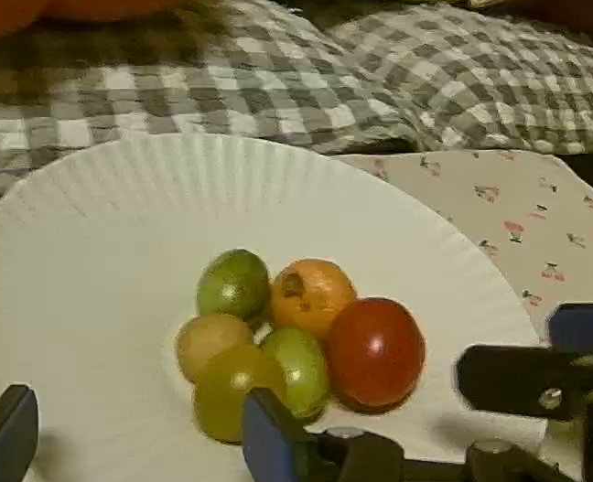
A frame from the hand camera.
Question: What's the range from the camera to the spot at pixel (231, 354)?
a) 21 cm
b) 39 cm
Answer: a

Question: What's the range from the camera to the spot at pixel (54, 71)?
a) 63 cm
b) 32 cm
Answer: b

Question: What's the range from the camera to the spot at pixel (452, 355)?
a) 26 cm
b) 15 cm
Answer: a

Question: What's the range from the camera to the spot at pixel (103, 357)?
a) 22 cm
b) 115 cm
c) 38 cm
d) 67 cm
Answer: a

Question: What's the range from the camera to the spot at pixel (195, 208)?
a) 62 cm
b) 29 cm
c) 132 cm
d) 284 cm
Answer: b

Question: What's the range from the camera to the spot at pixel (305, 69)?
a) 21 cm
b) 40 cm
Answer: b

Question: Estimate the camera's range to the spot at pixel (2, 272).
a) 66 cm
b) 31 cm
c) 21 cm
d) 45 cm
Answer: c

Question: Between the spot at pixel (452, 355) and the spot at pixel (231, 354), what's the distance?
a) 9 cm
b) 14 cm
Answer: a

